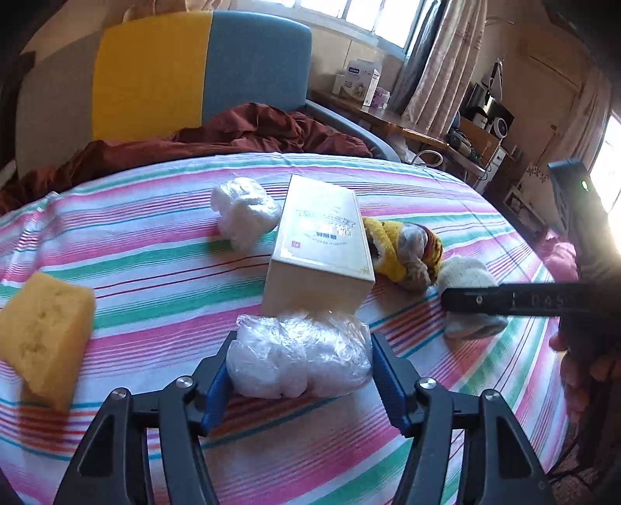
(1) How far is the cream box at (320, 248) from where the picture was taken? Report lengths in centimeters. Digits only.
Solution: 12.0
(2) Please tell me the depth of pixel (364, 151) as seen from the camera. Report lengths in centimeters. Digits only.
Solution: 50.9
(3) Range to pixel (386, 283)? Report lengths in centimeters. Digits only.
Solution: 18.8
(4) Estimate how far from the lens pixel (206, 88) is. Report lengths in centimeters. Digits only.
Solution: 53.3
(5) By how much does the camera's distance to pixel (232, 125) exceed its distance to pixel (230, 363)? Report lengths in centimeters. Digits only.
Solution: 28.2
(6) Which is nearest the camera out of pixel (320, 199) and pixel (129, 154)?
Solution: pixel (320, 199)
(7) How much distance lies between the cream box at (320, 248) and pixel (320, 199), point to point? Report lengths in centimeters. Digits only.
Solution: 5.0
